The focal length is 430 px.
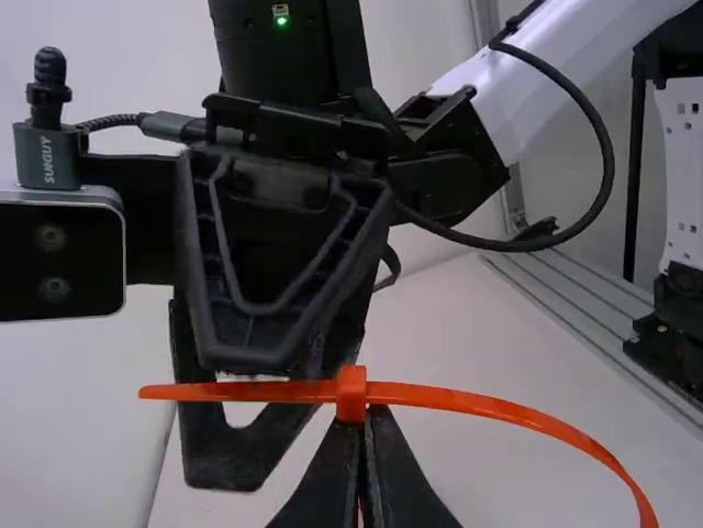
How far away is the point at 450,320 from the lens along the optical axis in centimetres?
78.3

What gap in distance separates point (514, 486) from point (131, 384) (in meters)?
0.603

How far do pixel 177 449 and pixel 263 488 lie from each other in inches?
8.15

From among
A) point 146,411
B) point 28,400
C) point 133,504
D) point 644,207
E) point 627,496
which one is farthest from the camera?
point 644,207

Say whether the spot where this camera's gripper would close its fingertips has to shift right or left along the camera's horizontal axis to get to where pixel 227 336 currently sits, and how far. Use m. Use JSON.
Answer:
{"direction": "left", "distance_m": 0.026}

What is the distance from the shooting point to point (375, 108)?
8.33 inches

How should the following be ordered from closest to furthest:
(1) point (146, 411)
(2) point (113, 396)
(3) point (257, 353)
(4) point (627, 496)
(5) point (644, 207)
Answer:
(3) point (257, 353) < (4) point (627, 496) < (2) point (113, 396) < (1) point (146, 411) < (5) point (644, 207)

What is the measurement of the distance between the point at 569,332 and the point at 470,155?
52.3 cm

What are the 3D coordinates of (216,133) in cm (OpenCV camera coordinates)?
(-5.0, -4.6, 14.8)

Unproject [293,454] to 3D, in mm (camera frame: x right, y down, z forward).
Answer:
(-97, 269, 616)

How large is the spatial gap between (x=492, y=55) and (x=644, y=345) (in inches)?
18.18

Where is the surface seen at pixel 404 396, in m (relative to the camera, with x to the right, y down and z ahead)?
(0.009, 0.027, 0.091)

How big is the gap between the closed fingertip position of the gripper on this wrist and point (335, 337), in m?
0.052

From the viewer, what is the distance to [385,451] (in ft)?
0.225

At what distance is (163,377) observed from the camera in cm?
81.6

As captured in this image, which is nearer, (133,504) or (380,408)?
(380,408)

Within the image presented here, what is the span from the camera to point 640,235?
838 mm

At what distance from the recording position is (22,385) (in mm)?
497

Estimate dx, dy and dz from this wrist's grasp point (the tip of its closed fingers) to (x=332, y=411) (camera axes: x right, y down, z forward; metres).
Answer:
(-0.045, 0.189, 0.573)

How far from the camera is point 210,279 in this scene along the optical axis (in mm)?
94

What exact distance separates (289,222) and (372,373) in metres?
0.620

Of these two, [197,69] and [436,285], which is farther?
[436,285]

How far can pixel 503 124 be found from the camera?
24.2 cm

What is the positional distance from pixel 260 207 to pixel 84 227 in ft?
0.206

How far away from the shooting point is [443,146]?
23.3cm

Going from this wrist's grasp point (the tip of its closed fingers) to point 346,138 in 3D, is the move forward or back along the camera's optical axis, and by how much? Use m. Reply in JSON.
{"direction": "forward", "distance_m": 0.057}

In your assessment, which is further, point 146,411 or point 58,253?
point 146,411
